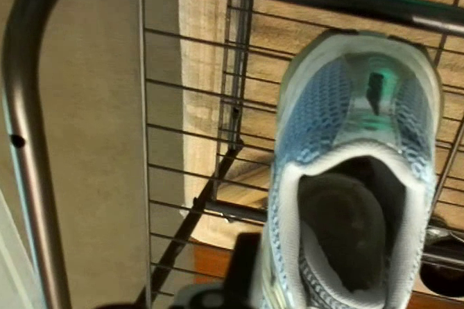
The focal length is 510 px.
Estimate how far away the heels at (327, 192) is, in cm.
21.5
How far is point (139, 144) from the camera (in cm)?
165.2
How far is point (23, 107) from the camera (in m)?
0.209
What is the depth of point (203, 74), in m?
0.620
